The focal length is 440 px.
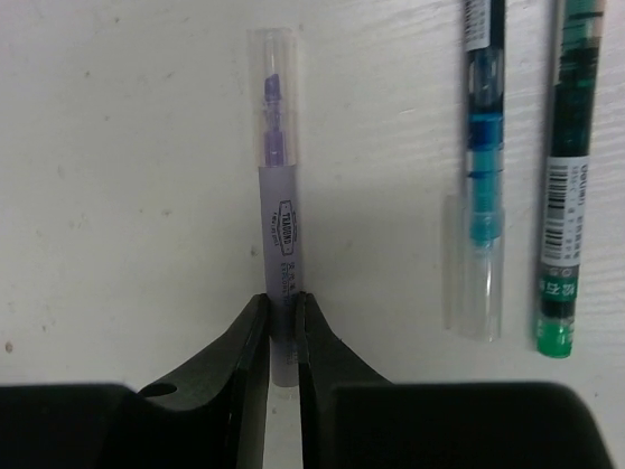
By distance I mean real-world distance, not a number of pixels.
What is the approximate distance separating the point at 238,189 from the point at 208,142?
18mm

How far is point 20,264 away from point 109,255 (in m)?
0.044

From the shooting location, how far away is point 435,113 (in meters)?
0.128

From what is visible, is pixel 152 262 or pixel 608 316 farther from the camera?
pixel 152 262

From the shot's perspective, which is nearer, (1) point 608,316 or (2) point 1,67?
(1) point 608,316

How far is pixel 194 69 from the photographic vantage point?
14.0 cm

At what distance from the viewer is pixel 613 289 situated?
0.424 ft

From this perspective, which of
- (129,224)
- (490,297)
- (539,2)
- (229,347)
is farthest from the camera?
(129,224)

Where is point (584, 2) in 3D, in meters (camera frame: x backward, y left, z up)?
(-0.108, -0.065, 0.055)

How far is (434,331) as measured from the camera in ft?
0.474

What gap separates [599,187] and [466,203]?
3.5 cm

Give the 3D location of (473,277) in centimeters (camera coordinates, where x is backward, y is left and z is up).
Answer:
(-13.7, -4.9, -1.3)

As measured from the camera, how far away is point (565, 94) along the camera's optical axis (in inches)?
4.49

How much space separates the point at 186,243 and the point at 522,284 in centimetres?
11.1

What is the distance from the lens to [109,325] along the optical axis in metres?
0.174

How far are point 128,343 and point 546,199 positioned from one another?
6.17 inches

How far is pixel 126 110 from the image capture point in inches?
5.87

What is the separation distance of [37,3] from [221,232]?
0.321ft

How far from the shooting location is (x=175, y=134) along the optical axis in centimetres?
14.7

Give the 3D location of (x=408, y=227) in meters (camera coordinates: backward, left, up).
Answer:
(-0.138, -0.030, 0.002)

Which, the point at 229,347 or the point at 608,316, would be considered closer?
the point at 229,347

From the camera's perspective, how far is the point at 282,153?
0.134 metres

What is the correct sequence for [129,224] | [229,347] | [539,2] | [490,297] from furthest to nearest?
[129,224] > [490,297] > [539,2] > [229,347]
